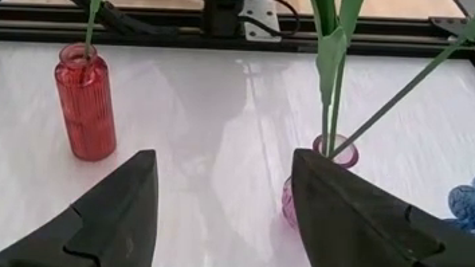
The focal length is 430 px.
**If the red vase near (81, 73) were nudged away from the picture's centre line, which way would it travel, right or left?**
Left

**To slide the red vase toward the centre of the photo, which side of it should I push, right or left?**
Left

